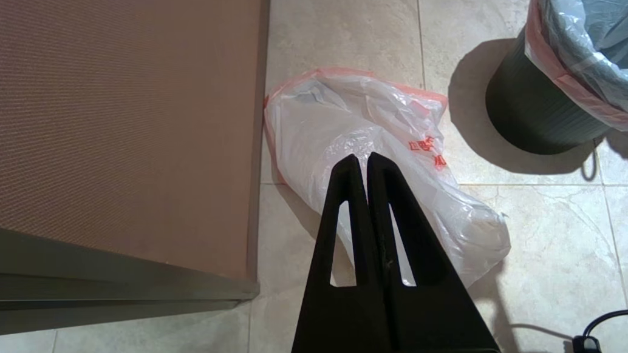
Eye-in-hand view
Along the camera's viewing axis, the point at (222, 276) is 47 cm out.
Between the point at (187, 162) and the point at (500, 191), the nearer to the camera turns out to be the point at (187, 162).
The distance from the camera to the point at (107, 347) is 63 cm.
In camera coordinates, the bin located at (528, 119) has a depth of 63 cm.
The point at (353, 78) lies at roughly 69 cm from the camera.
